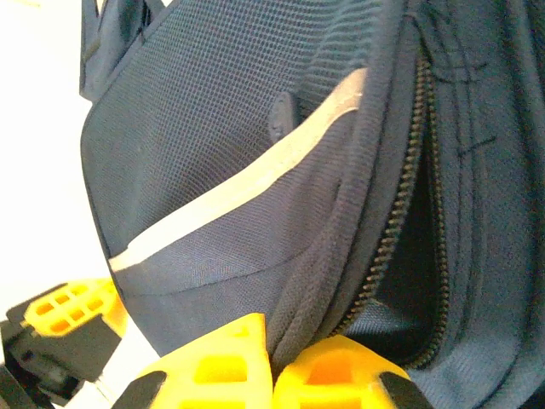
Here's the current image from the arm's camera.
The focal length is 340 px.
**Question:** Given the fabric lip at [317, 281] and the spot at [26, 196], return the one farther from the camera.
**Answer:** the spot at [26, 196]

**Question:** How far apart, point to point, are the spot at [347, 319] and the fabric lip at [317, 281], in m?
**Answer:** 0.012 metres

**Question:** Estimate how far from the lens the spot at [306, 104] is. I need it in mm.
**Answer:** 92 millimetres

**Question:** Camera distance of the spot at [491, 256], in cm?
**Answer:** 8.6 centimetres

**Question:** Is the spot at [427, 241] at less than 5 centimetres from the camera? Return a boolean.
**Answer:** false

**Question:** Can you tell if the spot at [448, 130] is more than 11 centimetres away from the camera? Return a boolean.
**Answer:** false

